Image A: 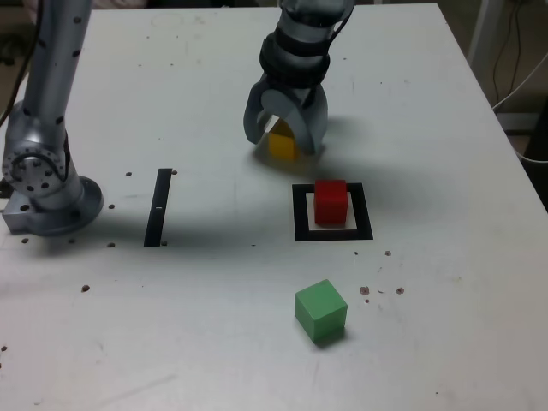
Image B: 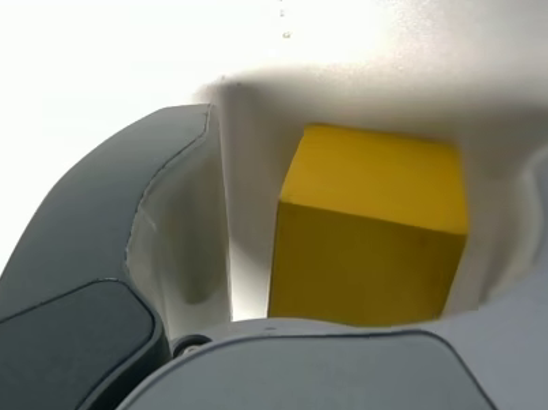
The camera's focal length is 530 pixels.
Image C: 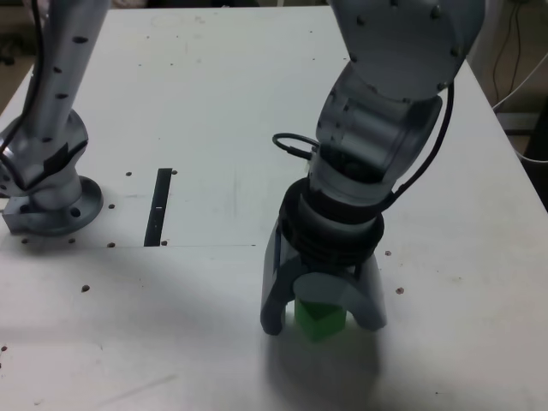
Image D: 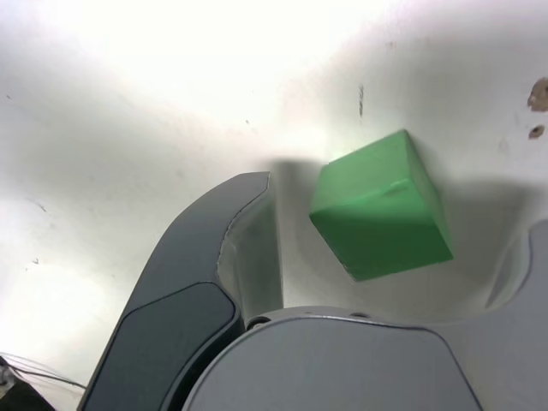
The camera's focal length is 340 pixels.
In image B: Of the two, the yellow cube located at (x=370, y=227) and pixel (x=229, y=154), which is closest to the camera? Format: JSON {"result": "yellow cube located at (x=370, y=227)"}
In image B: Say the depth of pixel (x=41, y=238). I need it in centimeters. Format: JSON {"result_cm": 8.1}
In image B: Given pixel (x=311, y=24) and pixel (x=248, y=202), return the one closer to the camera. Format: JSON {"result": "pixel (x=311, y=24)"}
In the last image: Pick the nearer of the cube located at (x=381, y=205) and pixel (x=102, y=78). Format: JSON {"result": "cube located at (x=381, y=205)"}
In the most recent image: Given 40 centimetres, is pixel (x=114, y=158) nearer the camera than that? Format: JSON {"result": true}
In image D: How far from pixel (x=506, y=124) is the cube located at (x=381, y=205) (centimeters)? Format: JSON {"result_cm": 6.2}
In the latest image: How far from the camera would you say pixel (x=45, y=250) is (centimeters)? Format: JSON {"result_cm": 27.0}
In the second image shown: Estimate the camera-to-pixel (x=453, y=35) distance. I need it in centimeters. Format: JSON {"result_cm": 12.9}
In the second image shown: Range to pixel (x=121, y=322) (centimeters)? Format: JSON {"result_cm": 6.9}
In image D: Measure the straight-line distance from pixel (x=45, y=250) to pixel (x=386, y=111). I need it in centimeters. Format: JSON {"result_cm": 27.7}
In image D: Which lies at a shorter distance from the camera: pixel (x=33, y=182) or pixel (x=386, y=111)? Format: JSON {"result": "pixel (x=386, y=111)"}
